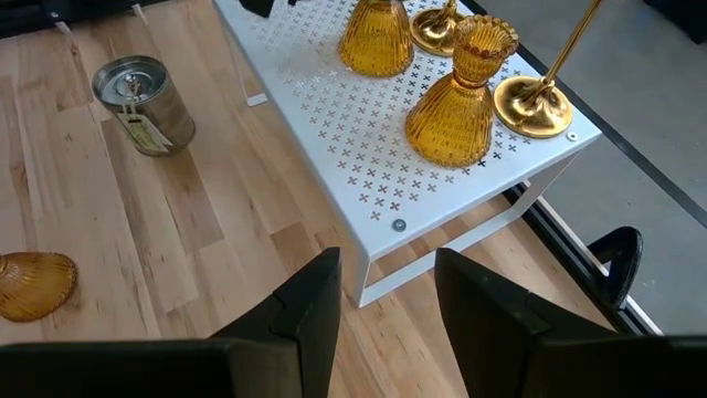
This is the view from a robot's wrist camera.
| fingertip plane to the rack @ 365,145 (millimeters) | 181 |
